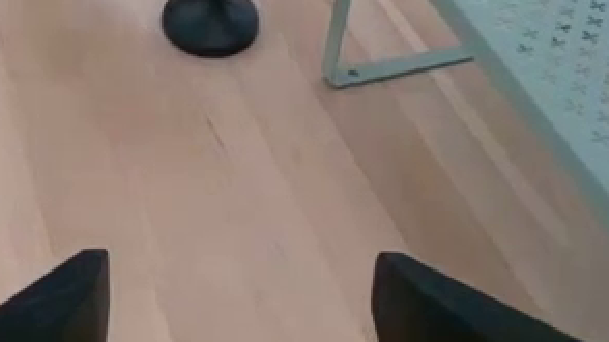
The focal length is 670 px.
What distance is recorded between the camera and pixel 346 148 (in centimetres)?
42.6

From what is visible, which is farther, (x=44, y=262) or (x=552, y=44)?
(x=44, y=262)

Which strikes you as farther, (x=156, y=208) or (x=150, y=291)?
(x=156, y=208)

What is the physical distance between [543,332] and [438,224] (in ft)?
1.068

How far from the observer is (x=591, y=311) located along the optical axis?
1.268ft

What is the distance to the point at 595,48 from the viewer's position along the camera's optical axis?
302mm

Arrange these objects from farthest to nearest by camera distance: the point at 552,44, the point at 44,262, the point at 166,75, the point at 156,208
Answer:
the point at 166,75, the point at 156,208, the point at 44,262, the point at 552,44

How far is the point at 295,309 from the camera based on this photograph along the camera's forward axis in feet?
1.164

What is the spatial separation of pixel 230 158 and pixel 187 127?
0.035m

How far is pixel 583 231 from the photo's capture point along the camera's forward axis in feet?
1.372

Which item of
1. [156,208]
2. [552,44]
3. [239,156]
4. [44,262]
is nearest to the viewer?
[552,44]

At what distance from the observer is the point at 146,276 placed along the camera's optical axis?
1.147 ft

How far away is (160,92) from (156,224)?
101 millimetres

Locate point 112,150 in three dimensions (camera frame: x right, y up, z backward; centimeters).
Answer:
(-11.6, 1.3, -39.4)

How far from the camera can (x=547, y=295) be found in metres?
0.388

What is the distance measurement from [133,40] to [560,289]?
0.994 feet

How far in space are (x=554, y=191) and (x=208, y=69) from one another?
8.90 inches

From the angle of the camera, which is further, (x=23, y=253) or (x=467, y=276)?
(x=467, y=276)

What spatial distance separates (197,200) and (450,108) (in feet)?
0.596

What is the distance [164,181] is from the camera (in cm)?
38.8

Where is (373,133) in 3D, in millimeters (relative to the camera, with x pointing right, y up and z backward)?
(41, 24, -437)

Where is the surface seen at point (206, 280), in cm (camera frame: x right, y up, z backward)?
(-5.3, -5.8, -35.5)

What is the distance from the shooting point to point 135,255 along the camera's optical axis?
356 millimetres
